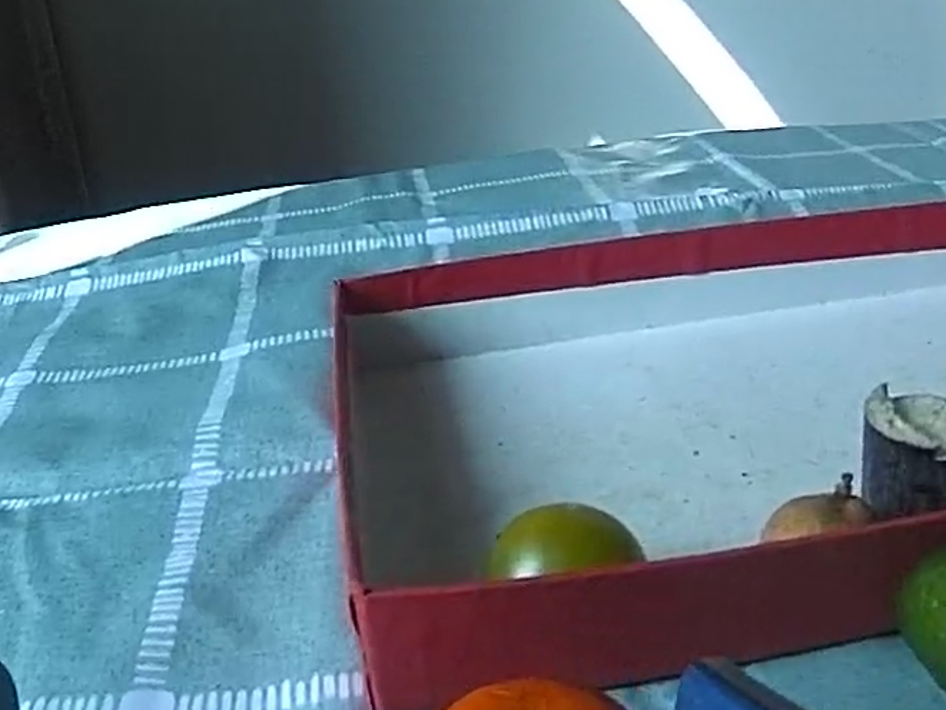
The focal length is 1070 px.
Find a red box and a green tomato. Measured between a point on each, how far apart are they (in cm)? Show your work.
Red box: at (740, 347), depth ≈ 35.4 cm
Green tomato: at (550, 540), depth ≈ 22.1 cm
Difference in the image plane ≈ 10.6 cm
Depth difference = 35.4 − 22.1 = 13.3 cm
Distance = √(difference in the image plane² + depth difference²) = √(10.6² + 13.3²) = 17.0 cm
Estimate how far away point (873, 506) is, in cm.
23.8
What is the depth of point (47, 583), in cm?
28.9
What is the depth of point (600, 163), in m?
0.619
